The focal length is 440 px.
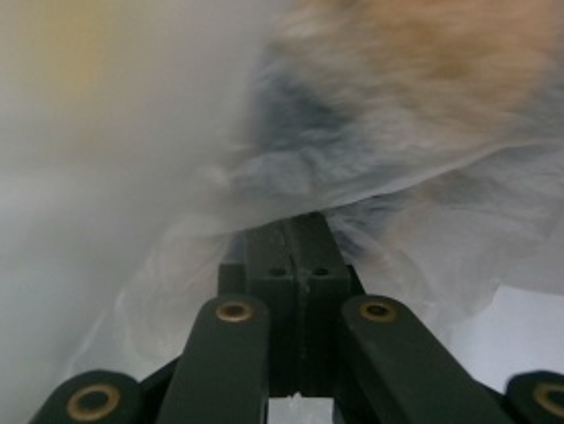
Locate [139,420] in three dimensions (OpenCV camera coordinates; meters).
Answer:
(-0.018, 0.026, 0.054)

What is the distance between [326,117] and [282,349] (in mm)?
70

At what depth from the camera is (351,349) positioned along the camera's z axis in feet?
0.219

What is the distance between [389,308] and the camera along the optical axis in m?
0.073

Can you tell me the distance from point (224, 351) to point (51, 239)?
134 mm

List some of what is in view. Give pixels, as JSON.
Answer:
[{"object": "film", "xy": [420, 253]}]

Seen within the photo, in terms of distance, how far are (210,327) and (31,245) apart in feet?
0.426

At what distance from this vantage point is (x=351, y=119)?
125mm

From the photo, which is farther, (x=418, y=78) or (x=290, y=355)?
(x=418, y=78)

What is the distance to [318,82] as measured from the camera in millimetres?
126

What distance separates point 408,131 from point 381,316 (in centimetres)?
7.1

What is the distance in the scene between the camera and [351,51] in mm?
126

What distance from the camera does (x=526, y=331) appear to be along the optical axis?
19.7 cm

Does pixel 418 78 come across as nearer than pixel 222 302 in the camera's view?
No

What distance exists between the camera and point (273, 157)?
130 millimetres

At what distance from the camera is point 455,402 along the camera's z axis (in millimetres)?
53

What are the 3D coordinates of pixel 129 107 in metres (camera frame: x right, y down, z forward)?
(-0.066, -0.046, 0.186)
